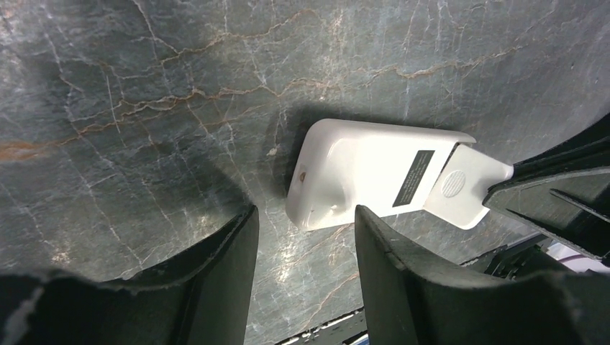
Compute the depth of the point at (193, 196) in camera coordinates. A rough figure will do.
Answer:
About 13 cm from the camera.
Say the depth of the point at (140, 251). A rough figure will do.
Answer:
The point at (140, 251) sits about 13 cm away.
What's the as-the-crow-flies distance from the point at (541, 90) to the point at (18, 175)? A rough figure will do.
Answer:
roughly 32 cm
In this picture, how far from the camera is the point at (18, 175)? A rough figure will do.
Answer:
I'd say 9 cm.
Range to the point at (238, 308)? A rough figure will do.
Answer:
10 cm, roughly.
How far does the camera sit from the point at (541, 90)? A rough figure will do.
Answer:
Close to 25 cm.
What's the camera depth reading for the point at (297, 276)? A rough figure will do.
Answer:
The point at (297, 276) sits about 20 cm away.
